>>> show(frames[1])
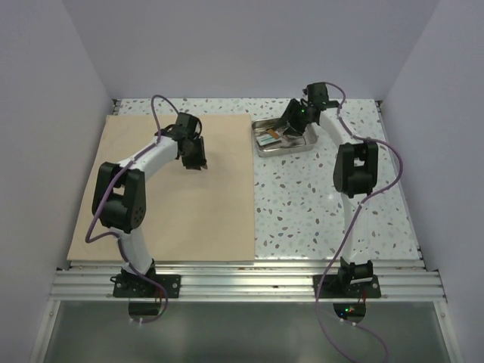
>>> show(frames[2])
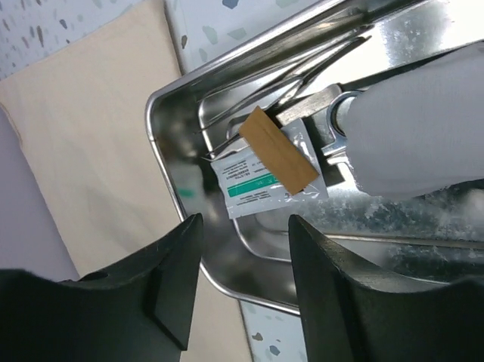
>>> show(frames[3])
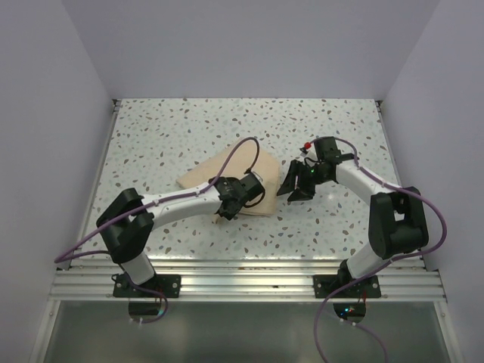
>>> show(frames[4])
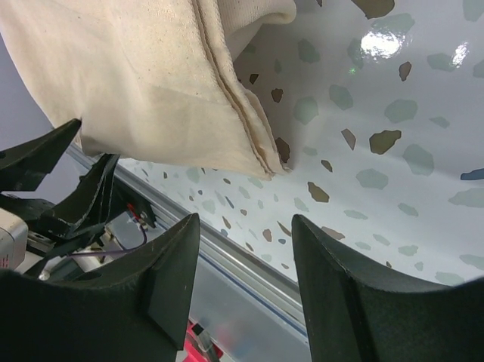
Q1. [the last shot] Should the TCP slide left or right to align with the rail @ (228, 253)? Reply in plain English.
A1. Left.

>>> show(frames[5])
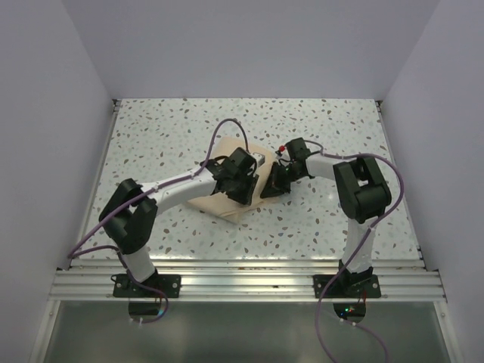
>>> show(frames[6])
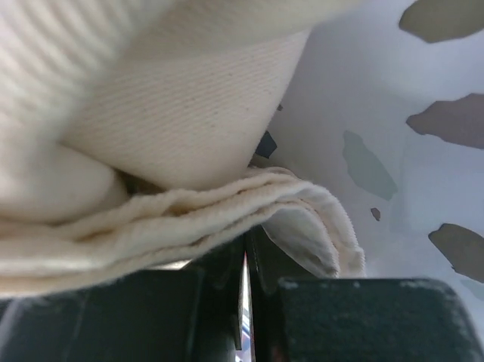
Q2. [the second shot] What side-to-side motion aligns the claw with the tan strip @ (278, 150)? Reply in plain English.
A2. Estimate: 20 millimeters right.

